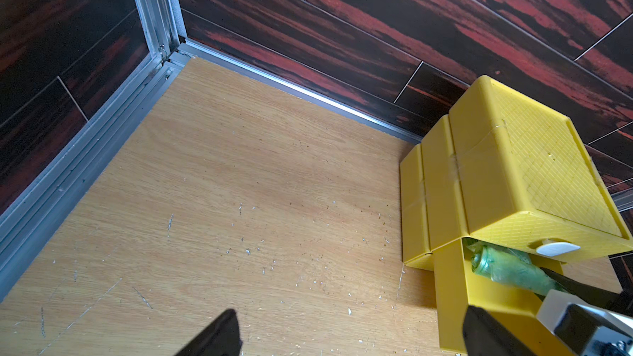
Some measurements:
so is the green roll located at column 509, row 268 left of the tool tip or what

No

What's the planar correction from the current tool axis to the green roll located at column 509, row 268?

Right by 21.2 cm and down by 14.9 cm

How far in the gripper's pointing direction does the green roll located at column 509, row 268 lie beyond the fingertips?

Roughly 17.4 cm

